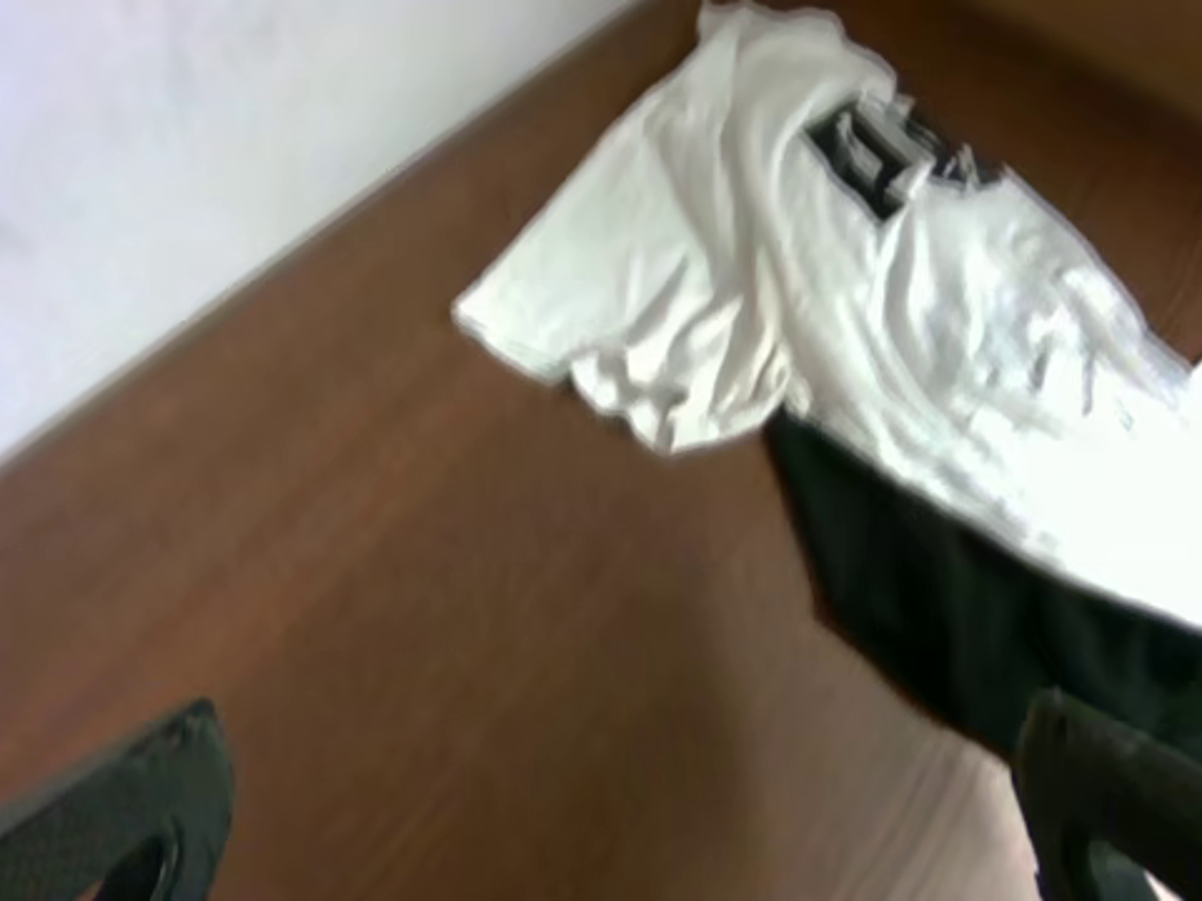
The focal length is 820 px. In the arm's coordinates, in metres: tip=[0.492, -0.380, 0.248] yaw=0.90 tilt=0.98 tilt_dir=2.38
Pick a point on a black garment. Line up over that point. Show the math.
Black garment: at (1002, 629)
Spot straight below the gripper: (539, 857)
Offset right in the picture ≈ 0.204 m
Offset up in the picture ≈ 0.095 m
Picture right, in the arm's axes = (cos(yaw), sin(yaw)) = (cos(0.90), sin(0.90)) = (0.622, 0.783)
Picture up, in the arm's axes = (-sin(yaw), cos(yaw)) = (-0.783, 0.622)
Move = offset right × picture right + offset up × picture up = 0.204 × (0.622, 0.783) + 0.095 × (-0.783, 0.622) = (0.053, 0.219) m
Target = tip + move = (0.492, -0.380) + (0.053, 0.219) = (0.545, -0.161) m
Distance to move = √(0.053² + 0.219²) = 0.225 m
Lined up before the move (within 0.02 m)? 0.225 ≥ 0.02, so no
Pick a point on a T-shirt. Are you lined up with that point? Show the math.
T-shirt: at (827, 279)
Spot straight below the gripper: (539, 857)
Offset right in the picture ≈ 0.140 m
Offset up in the picture ≈ 0.287 m
Picture right, in the arm's axes = (cos(yaw), sin(yaw)) = (cos(0.90), sin(0.90)) = (0.622, 0.783)
Picture up, in the arm's axes = (-sin(yaw), cos(yaw)) = (-0.783, 0.622)
Move = offset right × picture right + offset up × picture up = 0.140 × (0.622, 0.783) + 0.287 × (-0.783, 0.622) = (-0.138, 0.288) m
Target = tip + move = (0.492, -0.380) + (-0.138, 0.288) = (0.354, -0.092) m
Distance to move = √((-0.138)² + 0.288²) = 0.319 m
Lined up (within 0.02 m)? 0.319 ≥ 0.02, so no
